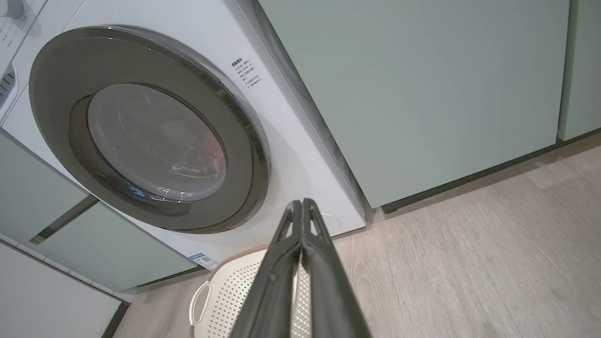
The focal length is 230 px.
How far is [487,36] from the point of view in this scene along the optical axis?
0.343 meters

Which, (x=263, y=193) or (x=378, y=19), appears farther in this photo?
(x=263, y=193)

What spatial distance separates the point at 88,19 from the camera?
344 mm

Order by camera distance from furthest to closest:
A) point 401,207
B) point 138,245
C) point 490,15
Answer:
point 138,245 → point 401,207 → point 490,15

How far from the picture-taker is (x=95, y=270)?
910 millimetres

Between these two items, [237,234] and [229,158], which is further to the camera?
[237,234]

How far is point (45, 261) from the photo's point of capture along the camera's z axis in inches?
34.14

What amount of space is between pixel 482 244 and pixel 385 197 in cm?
22.0

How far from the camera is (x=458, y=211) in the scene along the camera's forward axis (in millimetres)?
557

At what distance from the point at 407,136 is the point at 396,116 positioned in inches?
2.19

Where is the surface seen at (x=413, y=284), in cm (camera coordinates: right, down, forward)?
(25.0, 25.2, 49.0)

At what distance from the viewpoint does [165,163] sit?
0.555 metres

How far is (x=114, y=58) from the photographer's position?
367 mm

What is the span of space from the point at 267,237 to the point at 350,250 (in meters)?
0.240

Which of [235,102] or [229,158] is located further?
[229,158]

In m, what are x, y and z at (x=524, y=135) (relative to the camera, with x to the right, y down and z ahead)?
(0.462, -0.068, 0.449)

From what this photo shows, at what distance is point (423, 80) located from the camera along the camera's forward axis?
0.388m

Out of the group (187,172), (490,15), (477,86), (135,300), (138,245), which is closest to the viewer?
(490,15)

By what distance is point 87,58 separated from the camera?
36.5 cm

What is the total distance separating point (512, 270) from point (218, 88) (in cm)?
63.6

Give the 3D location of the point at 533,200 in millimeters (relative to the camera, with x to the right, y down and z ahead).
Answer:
(520, 69, 485)

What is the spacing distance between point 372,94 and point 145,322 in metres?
1.222

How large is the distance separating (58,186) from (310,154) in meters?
0.675
